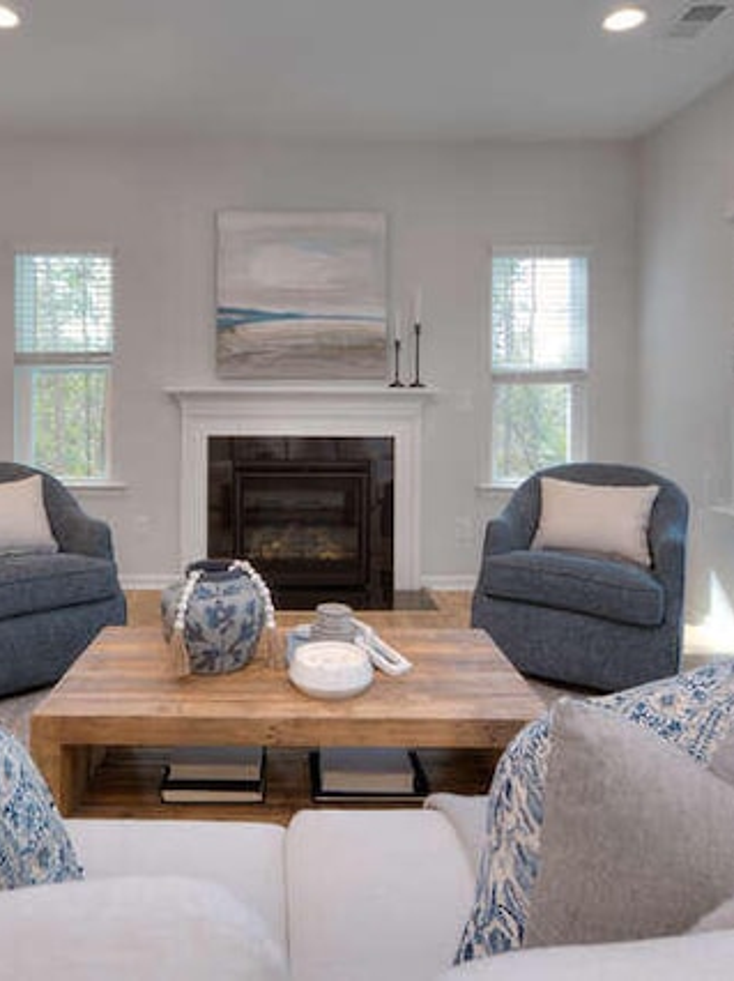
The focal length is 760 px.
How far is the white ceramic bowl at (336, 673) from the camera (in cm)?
189.6
